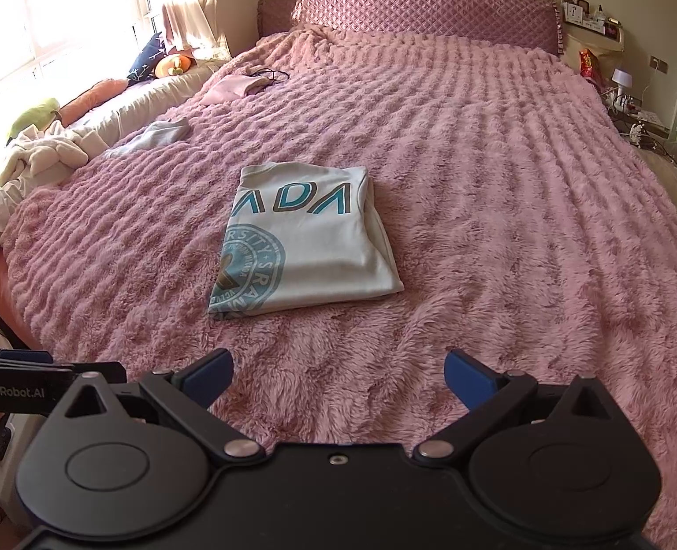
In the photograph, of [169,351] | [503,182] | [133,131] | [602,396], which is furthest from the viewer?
[133,131]

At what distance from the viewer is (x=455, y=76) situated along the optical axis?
1.206 m

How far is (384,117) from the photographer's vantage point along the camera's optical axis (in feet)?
2.804

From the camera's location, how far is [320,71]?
54.18 inches

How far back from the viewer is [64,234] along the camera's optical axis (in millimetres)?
621

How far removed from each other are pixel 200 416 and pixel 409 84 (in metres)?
1.340

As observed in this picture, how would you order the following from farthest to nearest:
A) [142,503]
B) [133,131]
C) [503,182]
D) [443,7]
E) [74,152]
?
[443,7]
[133,131]
[74,152]
[503,182]
[142,503]

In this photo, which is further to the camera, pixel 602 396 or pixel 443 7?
pixel 443 7

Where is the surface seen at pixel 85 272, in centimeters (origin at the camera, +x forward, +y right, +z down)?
(51.2, -50.4, -0.5)

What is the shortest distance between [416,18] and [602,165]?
1.610 meters

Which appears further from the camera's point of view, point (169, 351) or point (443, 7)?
point (443, 7)

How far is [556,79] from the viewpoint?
3.650 feet

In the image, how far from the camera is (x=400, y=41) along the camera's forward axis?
1500mm

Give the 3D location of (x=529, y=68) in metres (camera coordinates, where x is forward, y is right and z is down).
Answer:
(1.190, 0.952, -1.035)

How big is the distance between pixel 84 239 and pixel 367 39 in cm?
181.4

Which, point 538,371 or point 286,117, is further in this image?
point 286,117

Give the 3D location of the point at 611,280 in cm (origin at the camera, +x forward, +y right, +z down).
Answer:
(34.9, 39.0, 0.8)

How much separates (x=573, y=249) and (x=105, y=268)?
83.1 cm

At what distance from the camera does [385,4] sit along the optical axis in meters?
1.522

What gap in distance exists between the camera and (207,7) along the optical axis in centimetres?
128.8

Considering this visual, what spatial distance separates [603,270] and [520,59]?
1.508 meters

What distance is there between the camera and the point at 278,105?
104.5 centimetres

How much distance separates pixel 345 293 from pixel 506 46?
1.880m
